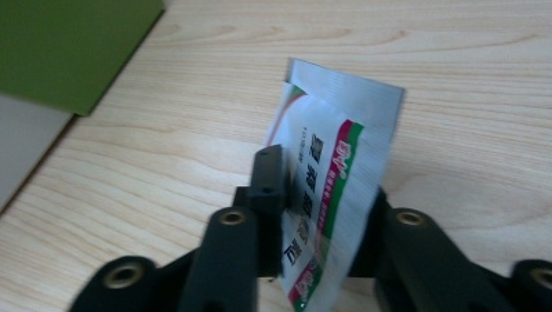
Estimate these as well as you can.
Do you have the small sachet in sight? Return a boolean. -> True
